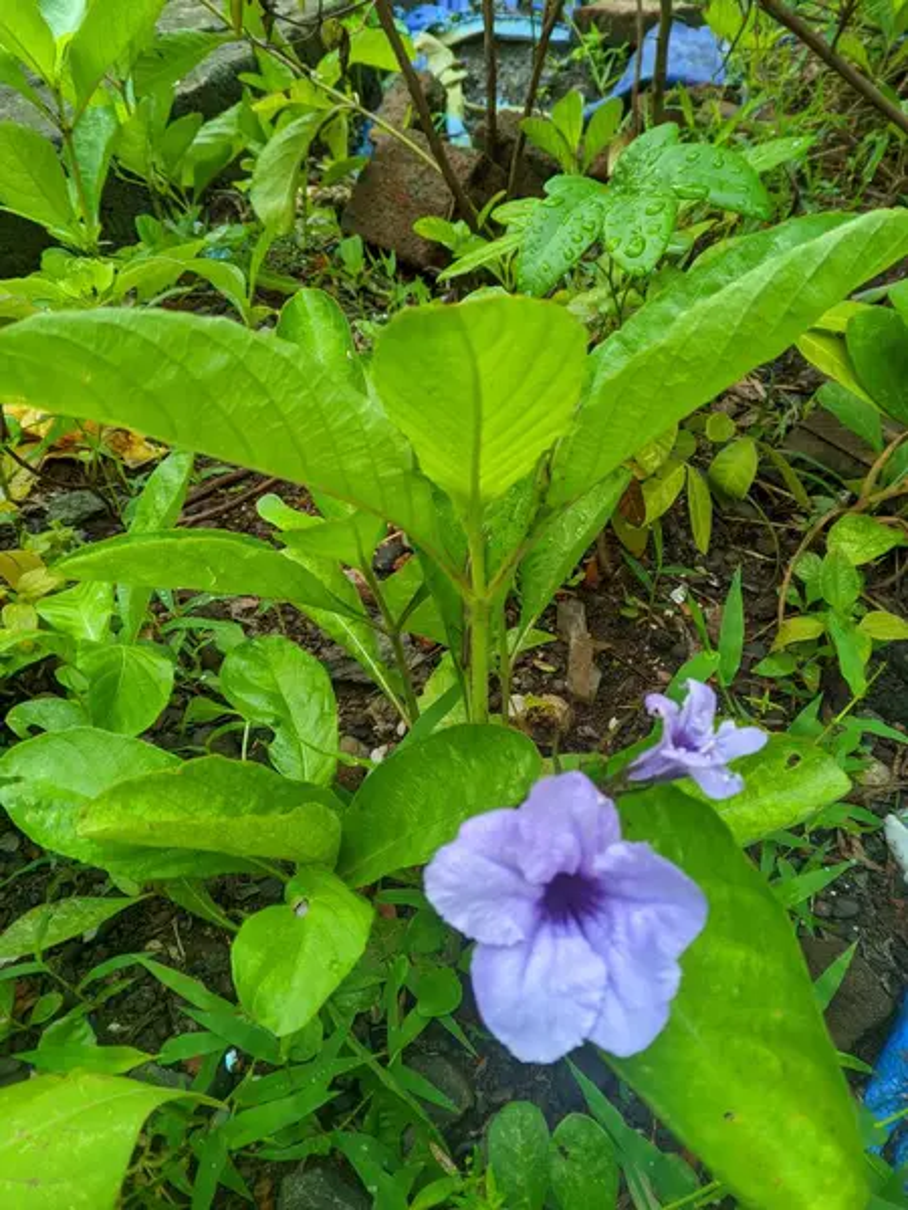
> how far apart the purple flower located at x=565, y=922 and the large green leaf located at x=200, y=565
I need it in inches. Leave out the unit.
4
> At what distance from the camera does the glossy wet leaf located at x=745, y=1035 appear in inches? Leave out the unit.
11
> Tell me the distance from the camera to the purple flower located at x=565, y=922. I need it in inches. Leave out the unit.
11
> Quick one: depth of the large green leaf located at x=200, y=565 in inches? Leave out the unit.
13
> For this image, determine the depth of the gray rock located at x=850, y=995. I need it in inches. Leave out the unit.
15
